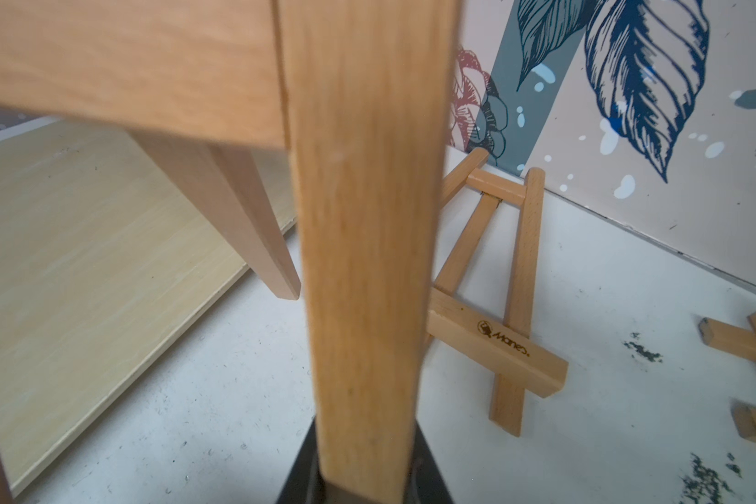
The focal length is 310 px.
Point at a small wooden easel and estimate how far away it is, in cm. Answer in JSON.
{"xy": [496, 342], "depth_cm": 21.6}
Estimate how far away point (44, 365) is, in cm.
22.6
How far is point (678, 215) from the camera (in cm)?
35.1
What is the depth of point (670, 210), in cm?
35.3
